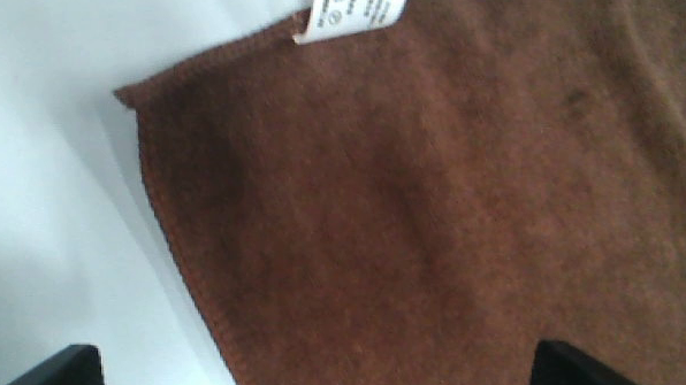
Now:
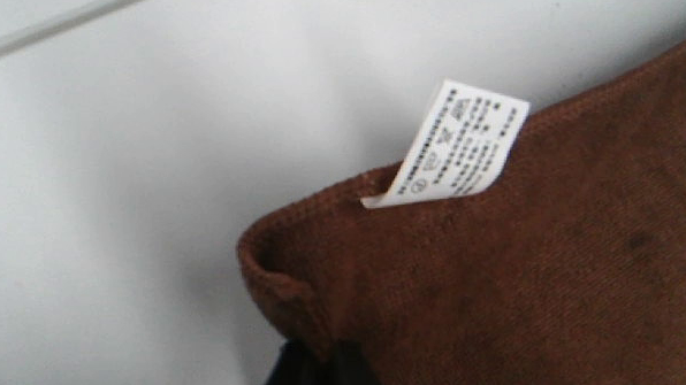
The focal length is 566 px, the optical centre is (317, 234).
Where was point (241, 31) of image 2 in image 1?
out of view
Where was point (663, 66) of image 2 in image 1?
out of view
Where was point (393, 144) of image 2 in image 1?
out of view
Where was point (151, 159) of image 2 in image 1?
out of view
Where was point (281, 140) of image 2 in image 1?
out of view
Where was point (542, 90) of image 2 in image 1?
out of view
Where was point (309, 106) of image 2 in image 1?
out of view
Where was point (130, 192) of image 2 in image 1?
out of view
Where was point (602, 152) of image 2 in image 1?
out of view
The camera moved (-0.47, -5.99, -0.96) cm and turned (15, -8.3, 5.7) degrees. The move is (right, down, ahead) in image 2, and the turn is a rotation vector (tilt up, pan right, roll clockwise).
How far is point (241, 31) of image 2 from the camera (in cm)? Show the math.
Same point in image 1: out of view, so can't triangulate
Estimated depth ~ 18.0 cm
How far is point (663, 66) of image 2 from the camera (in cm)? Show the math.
Same point in image 1: out of view, so can't triangulate
Estimated depth ~ 18.2 cm
